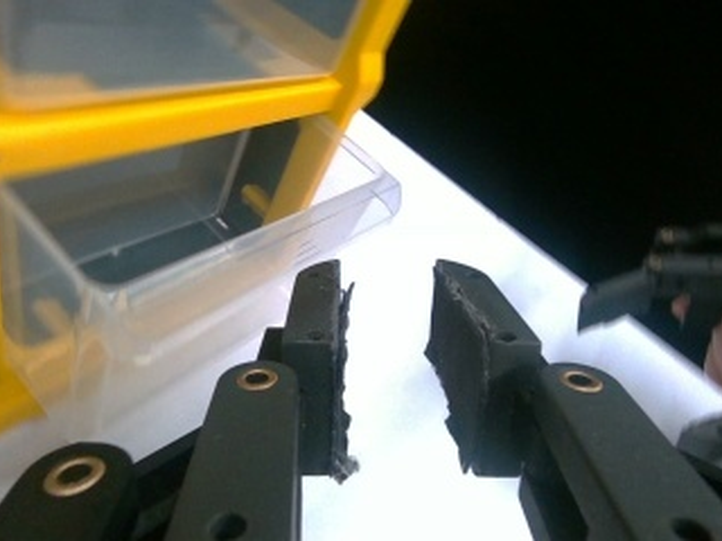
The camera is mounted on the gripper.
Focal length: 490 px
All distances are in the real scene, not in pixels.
the spot at pixel (145, 255) to the spot at pixel (32, 415) straight line:
9 cm.
3D dist the spot at pixel (283, 138) to the spot at pixel (434, 418):
16 cm.
camera depth of the spot at pixel (495, 370):
8 cm.
the spot at pixel (434, 418) depth (from camera):
25 cm.
